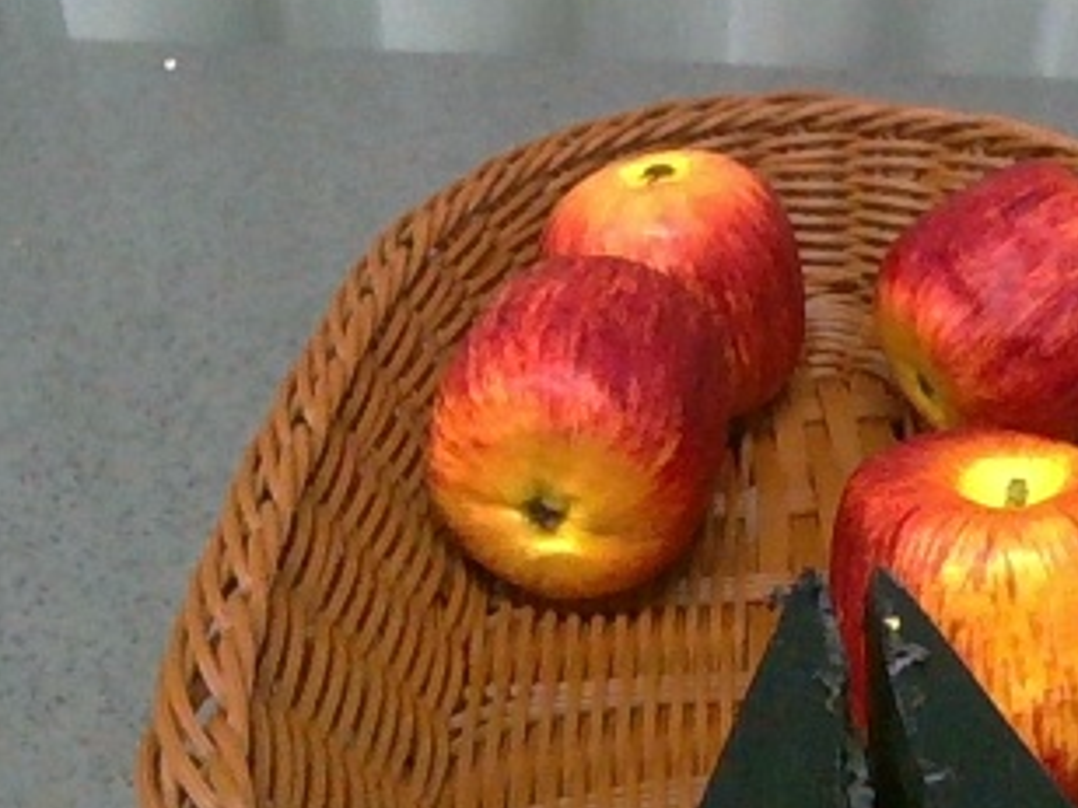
Determine whether the yellow-streaked apple at x=579, y=417 is narrower than 3 centimetres. Reply YES or NO.
Answer: NO.
What distance separates the yellow-streaked apple at x=579, y=417 from the camera, in cm?
Answer: 28.6 centimetres.
Tell me how far it is between the yellow-streaked apple at x=579, y=417 and the apple basket at x=425, y=785. [cm]
Answer: 7.7 centimetres.
